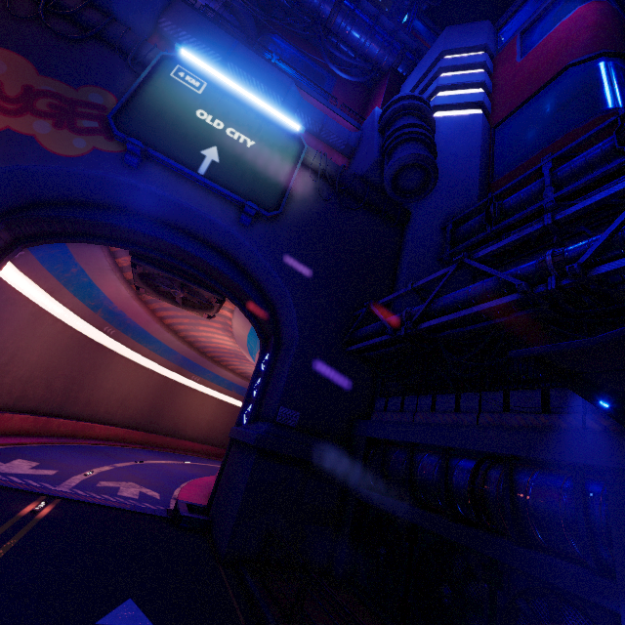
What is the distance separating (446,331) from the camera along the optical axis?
10727 mm

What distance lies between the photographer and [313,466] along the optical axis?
41.1ft

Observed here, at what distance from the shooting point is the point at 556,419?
7.21 metres

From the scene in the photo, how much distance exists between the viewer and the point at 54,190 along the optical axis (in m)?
12.9

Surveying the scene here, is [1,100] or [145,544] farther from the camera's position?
[1,100]

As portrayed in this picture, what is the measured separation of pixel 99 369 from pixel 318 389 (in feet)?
77.7

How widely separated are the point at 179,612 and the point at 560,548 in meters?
8.59

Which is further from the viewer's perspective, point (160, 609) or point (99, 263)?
point (99, 263)

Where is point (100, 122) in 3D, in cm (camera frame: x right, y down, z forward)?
(-879, -786, 1294)

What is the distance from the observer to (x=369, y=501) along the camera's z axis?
37.2 ft

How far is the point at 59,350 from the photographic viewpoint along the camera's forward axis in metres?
22.7

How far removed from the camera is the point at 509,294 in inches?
333

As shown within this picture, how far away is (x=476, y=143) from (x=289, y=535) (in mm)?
24115

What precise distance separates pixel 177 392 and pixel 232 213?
3184 centimetres

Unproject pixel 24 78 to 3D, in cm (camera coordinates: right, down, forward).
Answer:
(-1116, -907, 1212)

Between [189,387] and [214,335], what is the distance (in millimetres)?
13577

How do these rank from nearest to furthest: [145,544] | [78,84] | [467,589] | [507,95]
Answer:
1. [467,589]
2. [145,544]
3. [78,84]
4. [507,95]

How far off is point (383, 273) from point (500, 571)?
42.9 feet

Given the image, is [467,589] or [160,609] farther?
[467,589]

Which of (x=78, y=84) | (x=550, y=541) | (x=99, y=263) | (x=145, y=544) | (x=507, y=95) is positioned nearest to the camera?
(x=550, y=541)

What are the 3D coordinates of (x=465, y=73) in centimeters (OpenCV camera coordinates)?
(1174, -1834, 2400)

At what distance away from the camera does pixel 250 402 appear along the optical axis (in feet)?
54.7

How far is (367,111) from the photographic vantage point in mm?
35719
